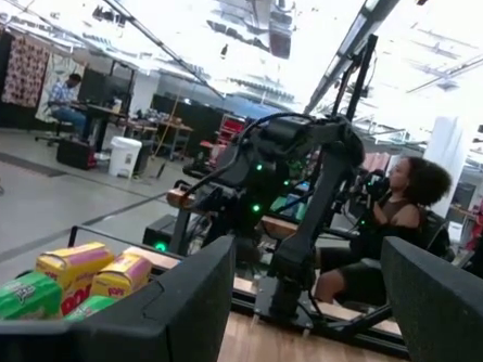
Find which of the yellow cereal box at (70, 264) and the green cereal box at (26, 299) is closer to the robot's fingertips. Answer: green cereal box
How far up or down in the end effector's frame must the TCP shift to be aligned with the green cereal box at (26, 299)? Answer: down: 13.4 cm
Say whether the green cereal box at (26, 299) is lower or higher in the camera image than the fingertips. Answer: lower
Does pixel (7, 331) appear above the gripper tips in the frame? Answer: no
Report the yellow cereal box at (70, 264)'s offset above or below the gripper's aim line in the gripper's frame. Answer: down: 14.8 cm
